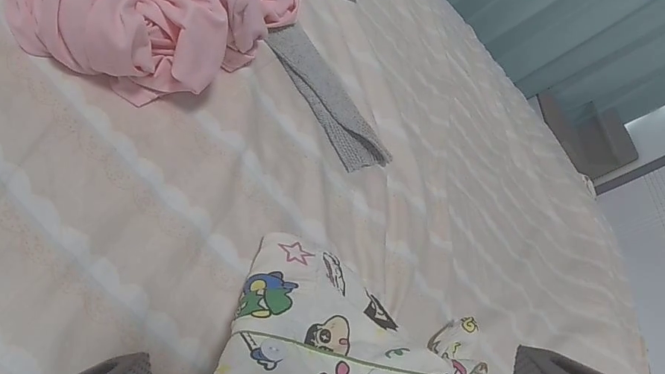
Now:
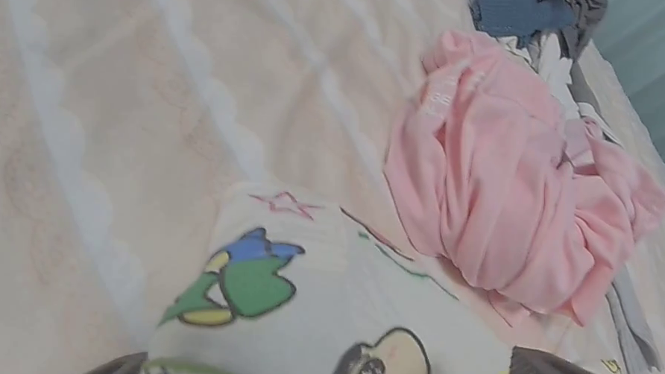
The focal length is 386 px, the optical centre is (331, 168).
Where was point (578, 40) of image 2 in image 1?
out of view
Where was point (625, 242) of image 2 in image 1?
[206, 10]
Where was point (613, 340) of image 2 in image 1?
[310, 129]
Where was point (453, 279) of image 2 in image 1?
[61, 70]
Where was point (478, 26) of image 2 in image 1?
out of view
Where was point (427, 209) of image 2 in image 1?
[23, 18]
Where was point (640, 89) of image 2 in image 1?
out of view
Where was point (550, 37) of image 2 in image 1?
out of view
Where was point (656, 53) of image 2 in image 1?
out of view
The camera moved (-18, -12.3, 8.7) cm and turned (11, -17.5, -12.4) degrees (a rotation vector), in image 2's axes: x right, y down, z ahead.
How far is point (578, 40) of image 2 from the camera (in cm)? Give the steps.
Same point in image 1: out of view, so can't triangulate
Depth ≈ 48.7 cm
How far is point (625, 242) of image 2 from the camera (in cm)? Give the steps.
Same point in image 1: (206, 10)
Lens distortion: too large to triangulate
Depth ≈ 22.1 cm
